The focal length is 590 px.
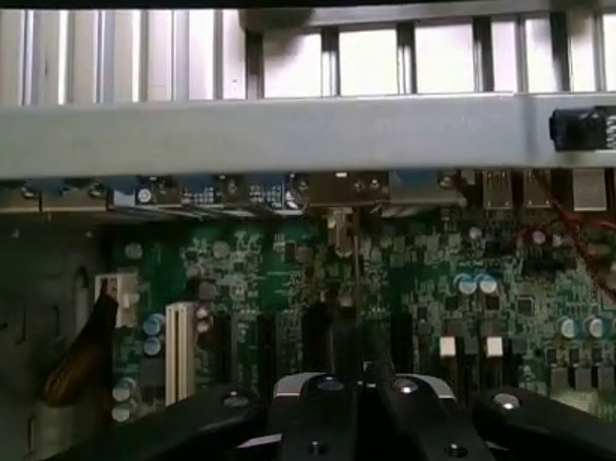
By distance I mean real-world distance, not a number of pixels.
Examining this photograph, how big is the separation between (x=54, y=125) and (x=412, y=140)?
0.261 feet

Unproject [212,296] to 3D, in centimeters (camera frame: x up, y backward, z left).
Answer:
(-3.1, -28.1, 4.5)

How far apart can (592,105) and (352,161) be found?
55 mm

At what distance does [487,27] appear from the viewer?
11.79 inches

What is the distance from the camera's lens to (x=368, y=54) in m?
0.30

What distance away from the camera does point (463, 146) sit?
0.13 metres

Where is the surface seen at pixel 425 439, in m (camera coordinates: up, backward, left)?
(-0.032, -0.094, -0.018)

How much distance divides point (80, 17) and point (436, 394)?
28.0 cm

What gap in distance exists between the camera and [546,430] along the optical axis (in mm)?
100

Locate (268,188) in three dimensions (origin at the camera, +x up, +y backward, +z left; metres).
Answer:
(0.012, -0.170, 0.011)

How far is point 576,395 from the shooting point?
0.889 feet

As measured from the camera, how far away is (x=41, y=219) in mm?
229

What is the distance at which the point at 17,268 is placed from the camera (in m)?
0.21

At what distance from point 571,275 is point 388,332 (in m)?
0.09

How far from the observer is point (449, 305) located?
0.28 metres

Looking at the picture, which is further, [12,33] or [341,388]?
[12,33]

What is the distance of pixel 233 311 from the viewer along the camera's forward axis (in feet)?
0.93

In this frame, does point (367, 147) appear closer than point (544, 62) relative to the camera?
Yes

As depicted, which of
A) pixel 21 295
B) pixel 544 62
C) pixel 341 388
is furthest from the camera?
pixel 544 62

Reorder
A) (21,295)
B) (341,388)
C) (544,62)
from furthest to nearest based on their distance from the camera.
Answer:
1. (544,62)
2. (21,295)
3. (341,388)

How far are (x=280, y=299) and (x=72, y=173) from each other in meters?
0.16

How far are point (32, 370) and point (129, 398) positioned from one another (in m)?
0.06

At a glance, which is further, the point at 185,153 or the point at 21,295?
the point at 21,295
